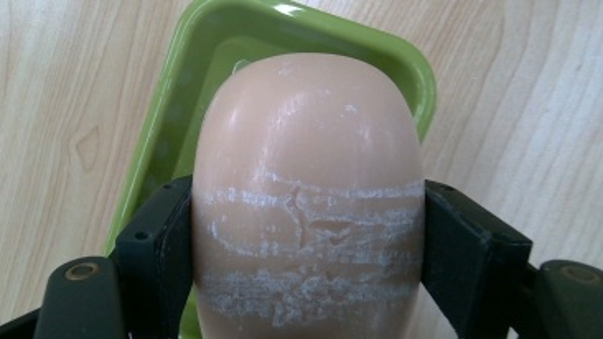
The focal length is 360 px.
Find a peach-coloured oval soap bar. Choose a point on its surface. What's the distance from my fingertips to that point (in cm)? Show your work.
Where the fingertips would meet: at (299, 218), depth ~ 11.2 cm
Peach-coloured oval soap bar: at (308, 188), depth ~ 7.3 cm
Ahead = object depth - fingertip depth = 7.3 - 11.2 = -3.9 cm
Right of the fingertips ~ -0.2 cm
Down from the fingertips ~ -0.8 cm
Distance = sqrt(ahead**2 + right**2 + down**2) = sqrt((-3.9)**2 + (-0.2)**2 + (-0.8)**2) = 4.0 cm
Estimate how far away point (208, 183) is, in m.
0.079
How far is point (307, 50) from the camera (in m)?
0.127
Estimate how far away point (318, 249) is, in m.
0.074
